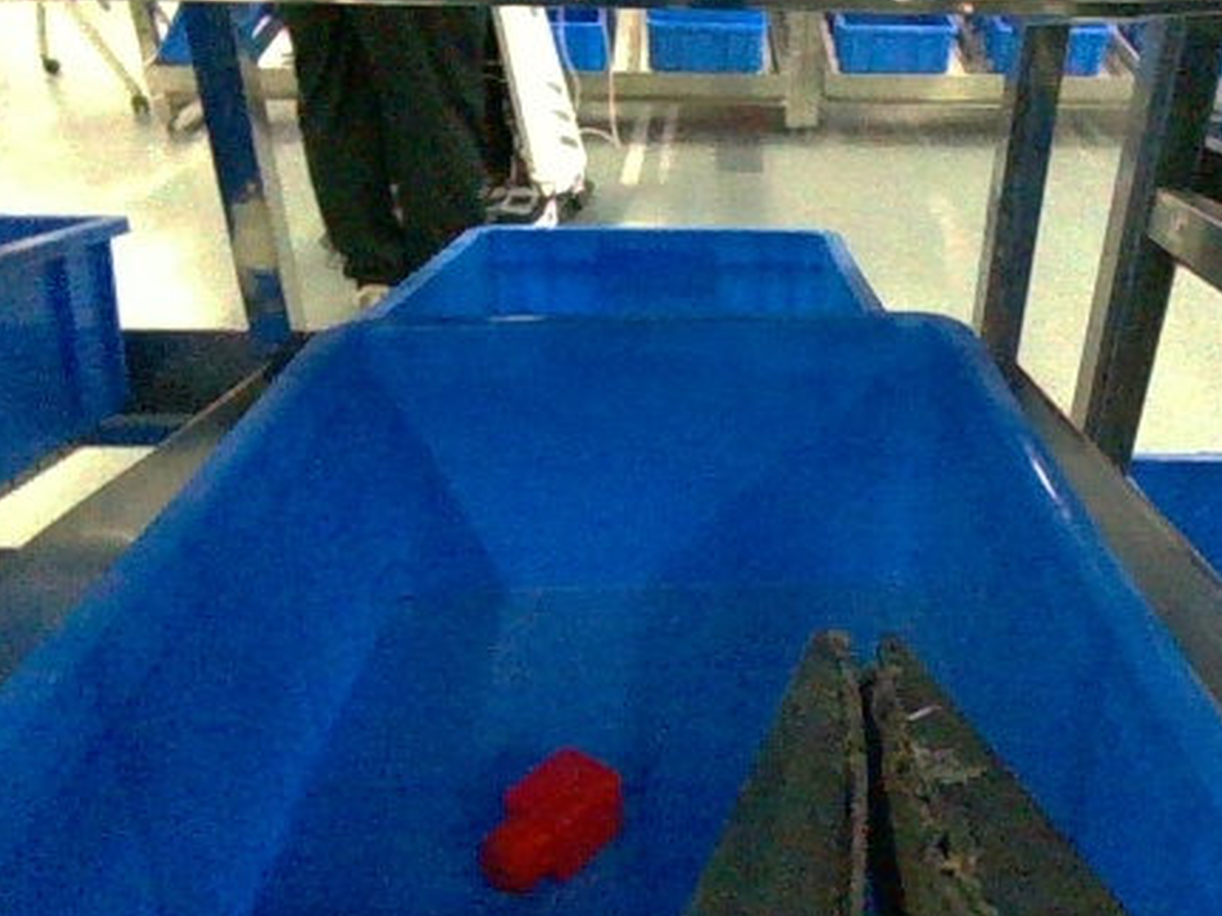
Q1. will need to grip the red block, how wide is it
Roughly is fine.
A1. 4 cm.

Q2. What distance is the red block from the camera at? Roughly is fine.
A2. 45 cm.

